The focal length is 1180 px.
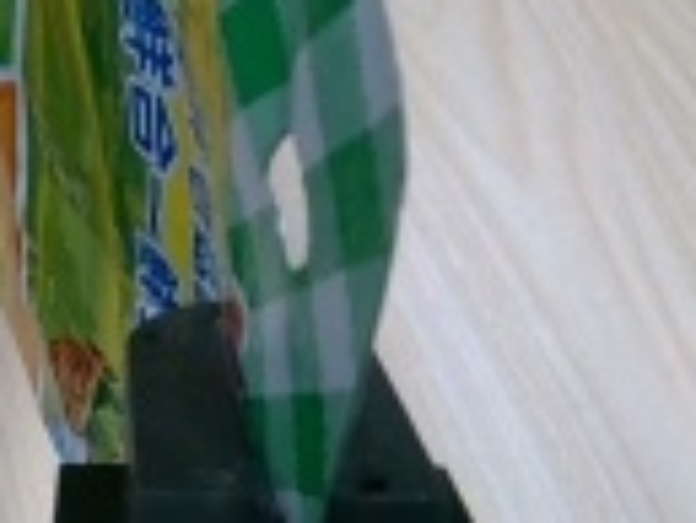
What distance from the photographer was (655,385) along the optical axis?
312mm

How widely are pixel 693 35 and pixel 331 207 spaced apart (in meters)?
0.32

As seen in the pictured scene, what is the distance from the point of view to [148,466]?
81 mm

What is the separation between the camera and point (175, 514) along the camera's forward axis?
0.08m

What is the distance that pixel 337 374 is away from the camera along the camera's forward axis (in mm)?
79

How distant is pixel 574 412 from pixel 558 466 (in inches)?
0.61

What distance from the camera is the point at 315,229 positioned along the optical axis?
77 millimetres

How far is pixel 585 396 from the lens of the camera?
0.31 m

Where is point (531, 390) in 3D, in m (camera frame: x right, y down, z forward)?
(0.044, 0.033, 0.305)

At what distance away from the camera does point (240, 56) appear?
2.96 inches

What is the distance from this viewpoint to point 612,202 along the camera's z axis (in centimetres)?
33.8

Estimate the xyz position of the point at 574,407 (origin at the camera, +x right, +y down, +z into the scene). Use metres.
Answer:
(0.055, 0.037, 0.305)

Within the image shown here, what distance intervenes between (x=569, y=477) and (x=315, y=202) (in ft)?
0.76

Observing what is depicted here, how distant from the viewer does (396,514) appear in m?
0.08

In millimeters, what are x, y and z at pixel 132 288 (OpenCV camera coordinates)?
(-23, 3, 121)
